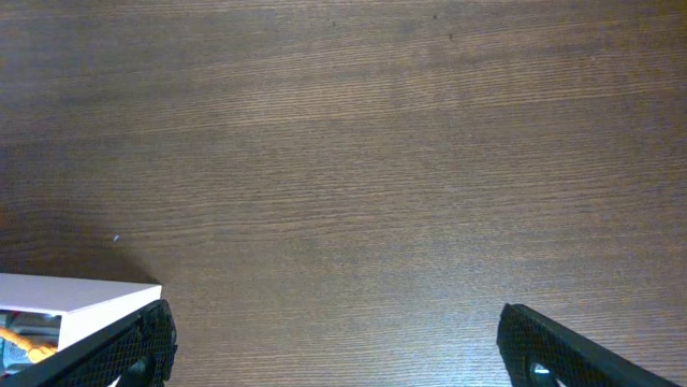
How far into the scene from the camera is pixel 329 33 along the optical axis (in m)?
0.329

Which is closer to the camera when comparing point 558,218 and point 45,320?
point 45,320

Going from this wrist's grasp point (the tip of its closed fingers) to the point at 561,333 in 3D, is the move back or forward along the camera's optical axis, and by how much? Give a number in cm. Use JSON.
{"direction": "back", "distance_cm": 2.2}

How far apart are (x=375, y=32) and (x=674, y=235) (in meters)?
0.321

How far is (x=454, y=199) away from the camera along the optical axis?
308 mm

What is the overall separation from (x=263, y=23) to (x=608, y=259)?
1.240 ft

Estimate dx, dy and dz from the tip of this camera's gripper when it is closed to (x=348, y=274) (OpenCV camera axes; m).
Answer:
(0.007, 0.036, 0.206)

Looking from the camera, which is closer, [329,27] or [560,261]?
[560,261]

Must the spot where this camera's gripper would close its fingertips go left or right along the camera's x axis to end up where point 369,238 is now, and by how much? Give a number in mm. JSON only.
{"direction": "right", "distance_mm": 26}

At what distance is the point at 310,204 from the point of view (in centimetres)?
30.9

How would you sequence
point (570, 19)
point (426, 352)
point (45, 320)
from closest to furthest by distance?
point (45, 320) → point (426, 352) → point (570, 19)

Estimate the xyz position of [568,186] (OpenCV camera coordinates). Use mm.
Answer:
(203, -5, 307)

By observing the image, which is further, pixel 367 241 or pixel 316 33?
pixel 316 33

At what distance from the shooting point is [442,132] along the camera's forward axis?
315 mm

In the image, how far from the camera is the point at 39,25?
336mm

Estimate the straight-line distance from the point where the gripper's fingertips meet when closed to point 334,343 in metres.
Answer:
0.220

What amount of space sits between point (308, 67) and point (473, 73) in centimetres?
15.4

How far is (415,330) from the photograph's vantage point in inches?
11.59

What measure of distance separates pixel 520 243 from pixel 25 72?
0.486m

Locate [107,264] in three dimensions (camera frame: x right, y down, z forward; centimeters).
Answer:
(-20.6, 6.4, 30.6)

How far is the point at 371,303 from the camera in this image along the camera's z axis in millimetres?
298

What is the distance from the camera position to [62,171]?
31.8 centimetres

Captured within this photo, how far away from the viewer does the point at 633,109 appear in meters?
0.315

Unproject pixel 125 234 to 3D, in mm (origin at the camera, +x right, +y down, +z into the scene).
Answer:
(-192, 38, 309)

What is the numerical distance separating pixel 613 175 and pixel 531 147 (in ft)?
0.248

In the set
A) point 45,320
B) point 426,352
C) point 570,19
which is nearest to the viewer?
point 45,320

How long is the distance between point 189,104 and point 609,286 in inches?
15.99
